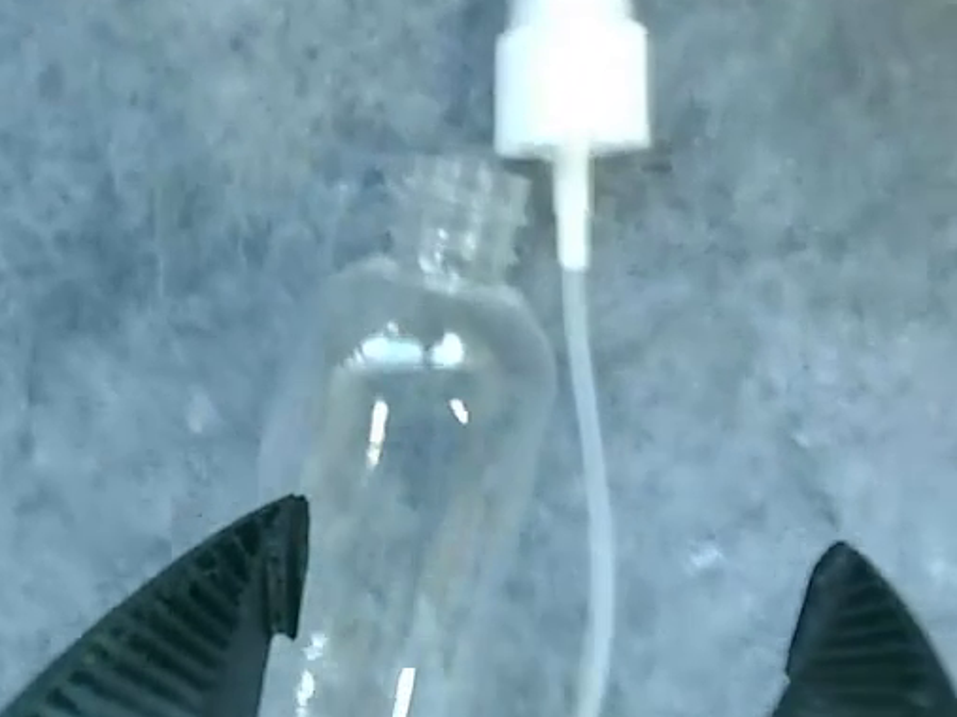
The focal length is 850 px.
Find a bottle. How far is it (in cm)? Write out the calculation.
Position in the image: (414, 404)
Endpoints: (262, 463), (520, 519)
Apparent size = sqrt((520 - 262)^2 + (519 - 463)^2) = 264 px
True size: about 5.0 cm
Distance = focal length * true size / apparent size = 850 * 5.0 / 264 = 16.1 cm
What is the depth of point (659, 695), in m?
0.159
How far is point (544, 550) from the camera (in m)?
0.158
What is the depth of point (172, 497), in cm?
17.1
